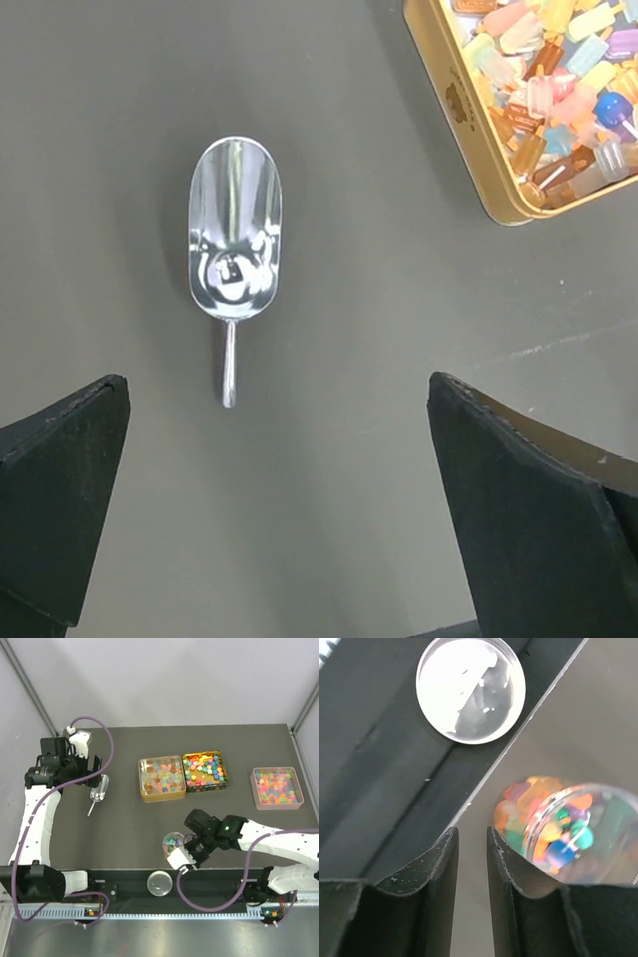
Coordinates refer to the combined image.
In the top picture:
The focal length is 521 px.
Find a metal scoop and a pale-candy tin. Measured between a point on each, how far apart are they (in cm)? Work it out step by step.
Metal scoop: pixel (235, 252), depth ~ 33.4 cm
Pale-candy tin: pixel (479, 173), depth ~ 34.8 cm
Difference in the image plane ~ 17.3 cm
Depth difference = 34.8 - 33.4 = 1.4 cm
Distance = sqrt(difference in the image plane**2 + depth difference**2) = sqrt(17.3**2 + 1.4**2) = 17.4 cm
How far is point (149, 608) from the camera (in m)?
0.39
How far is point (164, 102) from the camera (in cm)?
36.9
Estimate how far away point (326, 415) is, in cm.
37.8
